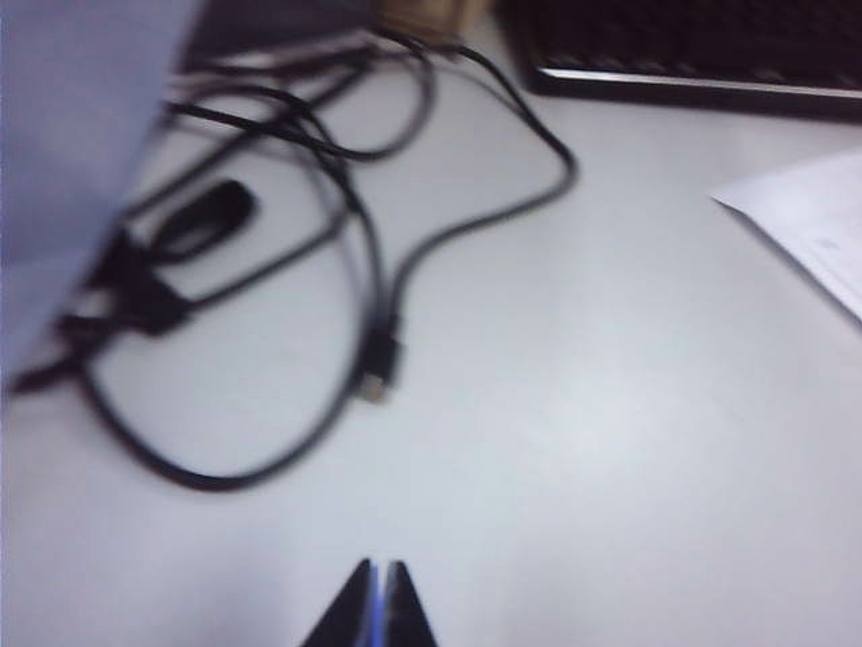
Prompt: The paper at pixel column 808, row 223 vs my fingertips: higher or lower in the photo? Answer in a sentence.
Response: In the photo, the paper at pixel column 808, row 223 appears higher than the fingertips.

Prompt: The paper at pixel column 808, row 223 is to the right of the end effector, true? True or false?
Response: True

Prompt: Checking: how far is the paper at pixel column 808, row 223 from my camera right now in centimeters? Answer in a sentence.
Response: Looking through the camera, the paper at pixel column 808, row 223 is about 29 centimeters away.

